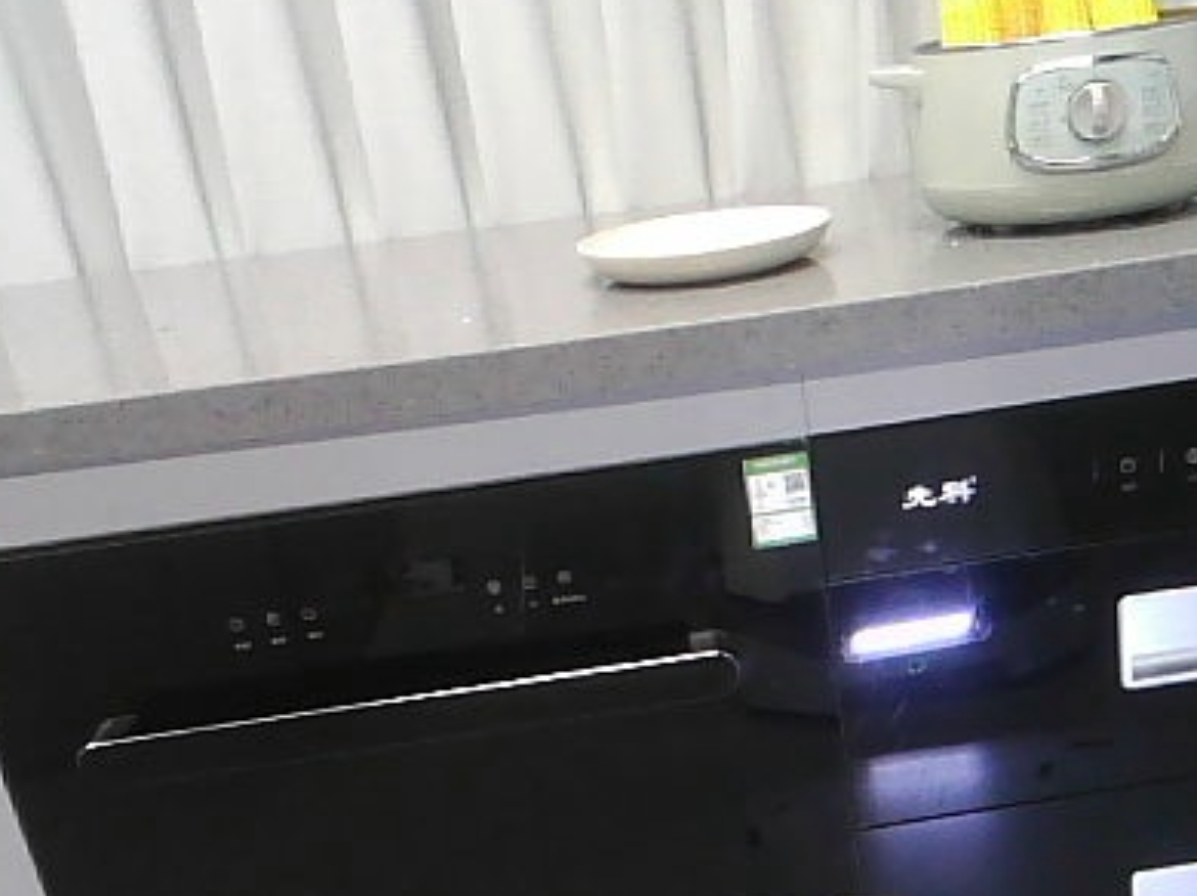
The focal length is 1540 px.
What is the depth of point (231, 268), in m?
1.485
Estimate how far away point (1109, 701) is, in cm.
113.9
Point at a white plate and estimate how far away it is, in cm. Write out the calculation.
Position in the image: (636, 250)
Edge pixels: (589, 260), (823, 231)
Apparent size = √((823 - 589)² + (260 - 231)²) = 236 px
Real size ≈ 17.1 cm
Depth = focal length · real size / apparent size = 1540 · 17.1 / 236 = 111.6 cm
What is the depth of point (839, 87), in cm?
155.0
